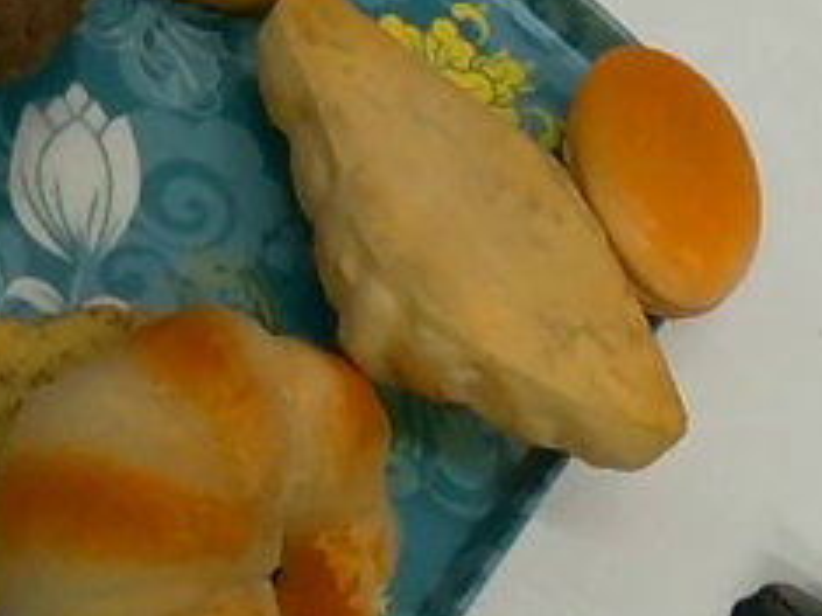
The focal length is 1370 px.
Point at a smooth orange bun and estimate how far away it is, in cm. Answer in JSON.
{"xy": [659, 155], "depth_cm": 37.8}
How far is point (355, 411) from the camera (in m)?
0.34
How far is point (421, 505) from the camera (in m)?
0.38
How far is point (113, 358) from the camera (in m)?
0.31
